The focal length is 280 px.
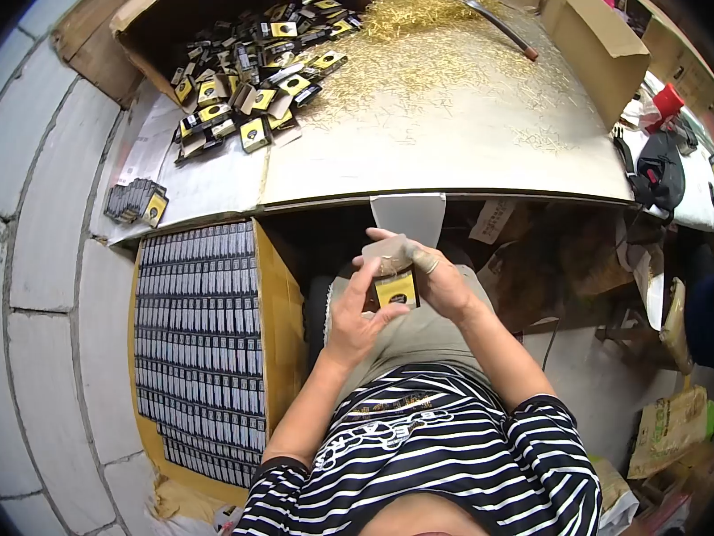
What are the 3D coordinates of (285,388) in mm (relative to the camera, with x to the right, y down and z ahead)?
(-136, 228, 471)

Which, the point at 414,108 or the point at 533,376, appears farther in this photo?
the point at 414,108

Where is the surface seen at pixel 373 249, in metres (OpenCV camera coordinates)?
(0.019, -0.020, 0.311)

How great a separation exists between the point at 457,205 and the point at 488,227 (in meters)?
0.17

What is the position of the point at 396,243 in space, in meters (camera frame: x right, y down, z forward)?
(0.045, -0.029, 0.314)

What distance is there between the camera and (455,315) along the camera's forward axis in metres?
0.33

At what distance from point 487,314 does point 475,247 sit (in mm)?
575

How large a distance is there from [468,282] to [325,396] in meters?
0.38

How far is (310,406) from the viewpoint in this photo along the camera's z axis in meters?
0.34

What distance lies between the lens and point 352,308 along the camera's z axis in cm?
29.7

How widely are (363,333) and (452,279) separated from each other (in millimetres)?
121

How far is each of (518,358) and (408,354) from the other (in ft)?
0.72

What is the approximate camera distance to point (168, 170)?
1.676 feet

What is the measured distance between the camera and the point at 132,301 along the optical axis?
49.3 centimetres

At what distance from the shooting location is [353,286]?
297 mm

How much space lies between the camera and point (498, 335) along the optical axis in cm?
31.9

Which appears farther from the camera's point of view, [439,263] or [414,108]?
[414,108]

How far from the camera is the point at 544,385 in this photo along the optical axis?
0.966 feet

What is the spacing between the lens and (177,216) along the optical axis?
1.568ft

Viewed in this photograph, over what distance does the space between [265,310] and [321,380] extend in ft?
0.57
